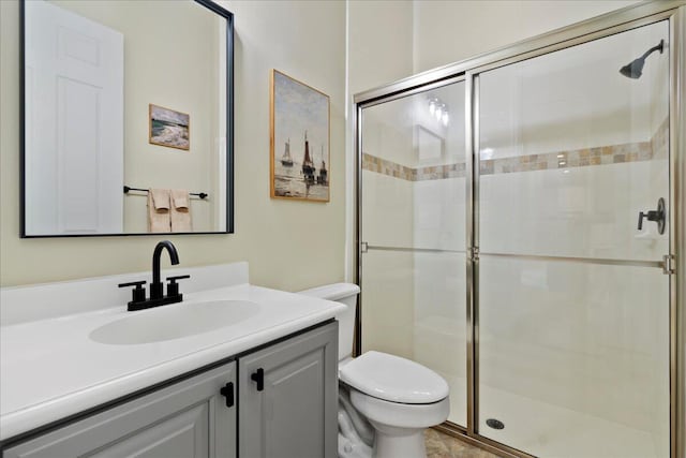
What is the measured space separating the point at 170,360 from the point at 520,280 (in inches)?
69.6

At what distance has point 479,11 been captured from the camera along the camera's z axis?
7.38 feet

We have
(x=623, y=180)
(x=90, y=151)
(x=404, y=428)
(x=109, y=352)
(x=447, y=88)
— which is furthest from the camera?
(x=447, y=88)

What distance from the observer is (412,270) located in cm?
220

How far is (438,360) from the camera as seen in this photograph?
6.98 feet

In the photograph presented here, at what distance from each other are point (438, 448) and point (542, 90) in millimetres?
1985

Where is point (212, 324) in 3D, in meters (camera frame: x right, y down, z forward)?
(-0.45, 0.33, 1.14)

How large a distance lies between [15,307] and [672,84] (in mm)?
2263

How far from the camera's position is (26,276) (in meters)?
0.91

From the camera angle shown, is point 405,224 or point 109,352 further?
point 405,224

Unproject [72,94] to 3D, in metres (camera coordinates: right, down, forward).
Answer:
(-0.81, -0.40, 0.99)

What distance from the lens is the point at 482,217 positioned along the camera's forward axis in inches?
70.2

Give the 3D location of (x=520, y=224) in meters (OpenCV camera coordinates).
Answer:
(0.97, -0.02, 1.80)

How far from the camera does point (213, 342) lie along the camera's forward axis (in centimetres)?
76

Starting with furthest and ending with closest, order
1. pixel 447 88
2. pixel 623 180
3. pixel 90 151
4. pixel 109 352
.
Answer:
pixel 447 88
pixel 623 180
pixel 90 151
pixel 109 352

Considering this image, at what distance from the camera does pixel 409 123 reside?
215 centimetres

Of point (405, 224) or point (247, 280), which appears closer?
point (247, 280)

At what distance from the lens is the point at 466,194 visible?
1765 mm

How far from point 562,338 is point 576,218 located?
68 cm

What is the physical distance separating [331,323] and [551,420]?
4.96 feet

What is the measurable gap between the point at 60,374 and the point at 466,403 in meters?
1.83

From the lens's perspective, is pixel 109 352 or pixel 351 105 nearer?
pixel 109 352

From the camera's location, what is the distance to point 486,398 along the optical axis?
5.86 feet
